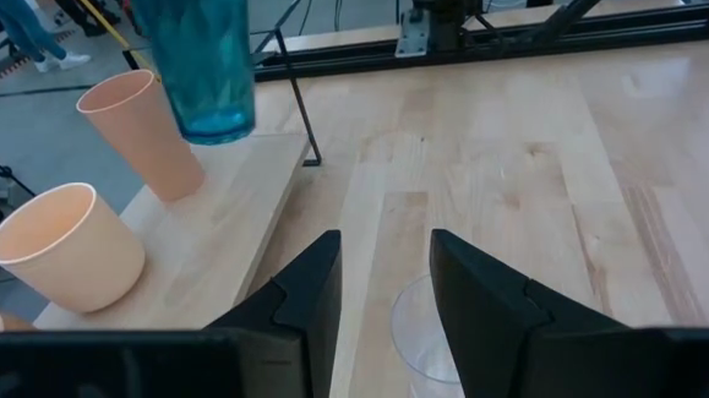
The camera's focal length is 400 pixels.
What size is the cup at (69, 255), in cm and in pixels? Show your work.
True size ≈ 11.1 cm
Endpoints: (26, 205), (110, 303)
Size in the image = sqrt((110 - 26)^2 + (303 - 205)^2) = 129 px
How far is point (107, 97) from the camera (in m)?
0.399
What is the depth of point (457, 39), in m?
0.619
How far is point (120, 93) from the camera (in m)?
0.404
